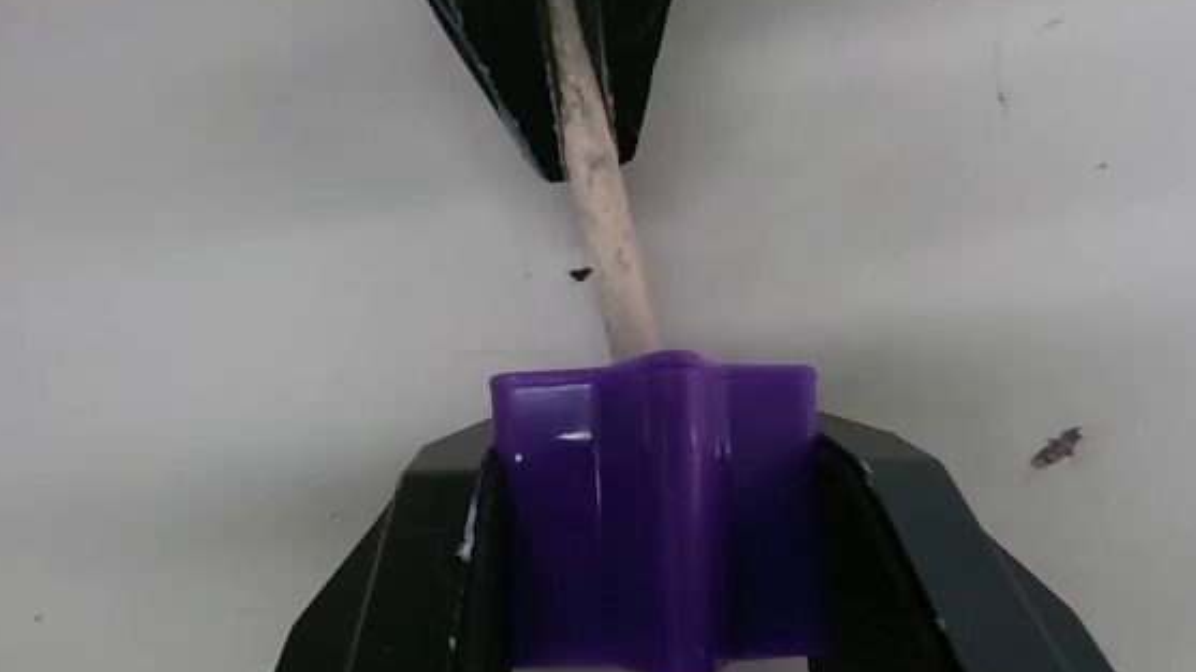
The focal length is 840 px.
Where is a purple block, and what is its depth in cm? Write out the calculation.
Position in the image: (660, 469)
Opposite edges: (514, 521), (810, 516)
Apparent size = √((810 − 514)² + (521 − 516)²) = 296 px
Physical size ≈ 2.8 cm
Depth = focal length × physical size ÷ apparent size = 840 × 2.8 ÷ 296 = 7.9 cm
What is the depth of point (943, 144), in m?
0.106
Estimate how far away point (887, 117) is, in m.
0.107
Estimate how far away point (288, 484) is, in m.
0.100
